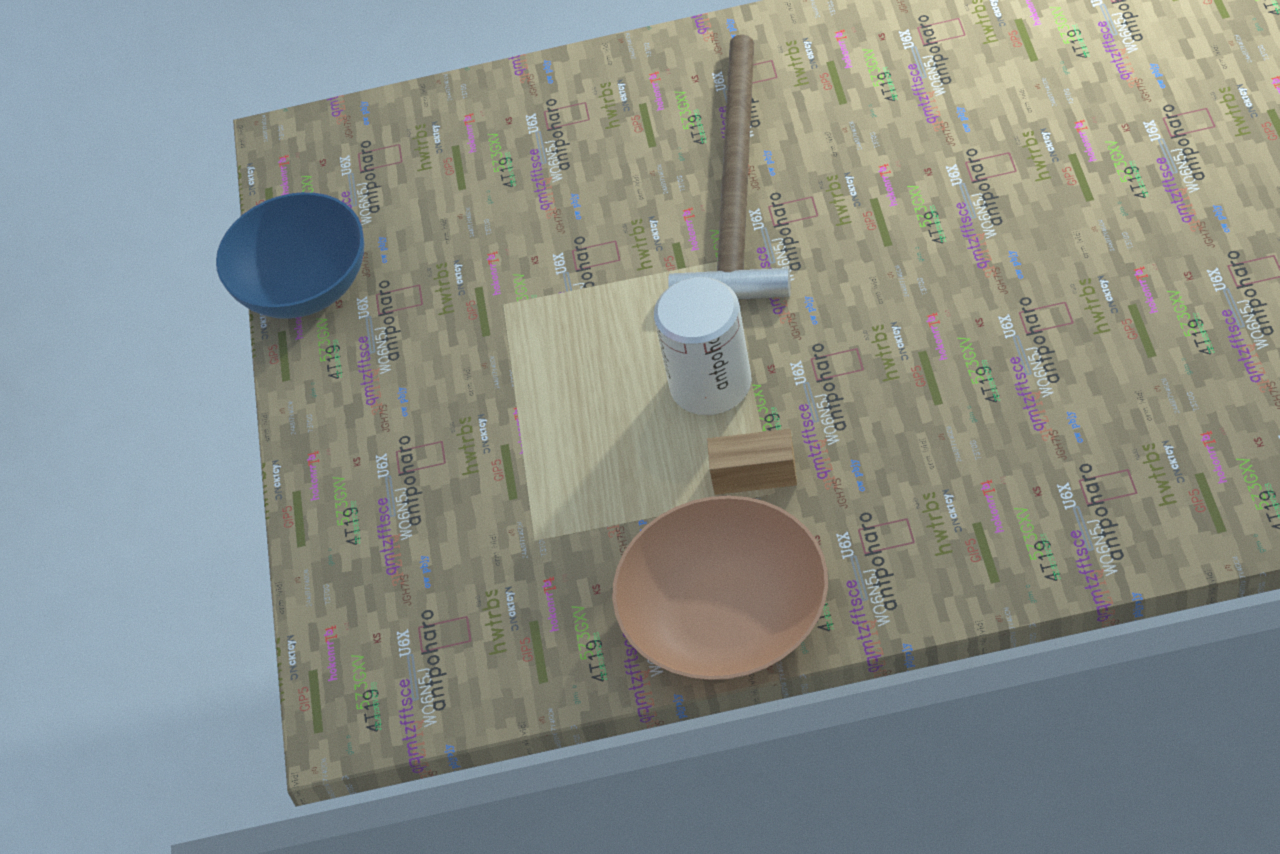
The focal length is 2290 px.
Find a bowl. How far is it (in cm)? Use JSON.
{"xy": [720, 587], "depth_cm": 192.3}
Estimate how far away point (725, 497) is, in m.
1.930
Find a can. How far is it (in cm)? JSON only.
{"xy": [703, 345], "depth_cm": 195.4}
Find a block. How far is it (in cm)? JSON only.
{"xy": [751, 461], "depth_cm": 195.3}
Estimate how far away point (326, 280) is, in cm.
219.6
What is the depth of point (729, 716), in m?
2.816
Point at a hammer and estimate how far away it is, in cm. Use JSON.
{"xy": [738, 189], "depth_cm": 216.1}
